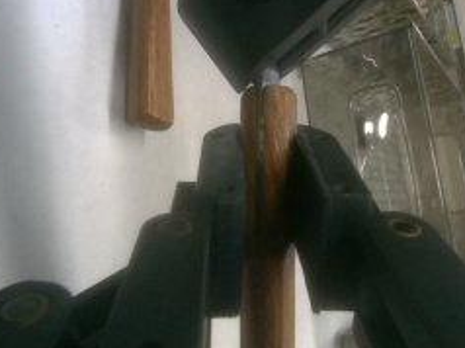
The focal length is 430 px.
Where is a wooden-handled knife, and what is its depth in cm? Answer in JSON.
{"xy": [149, 57], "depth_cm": 15.4}
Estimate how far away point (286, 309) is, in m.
0.078
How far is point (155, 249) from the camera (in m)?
0.061
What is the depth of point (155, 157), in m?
0.162
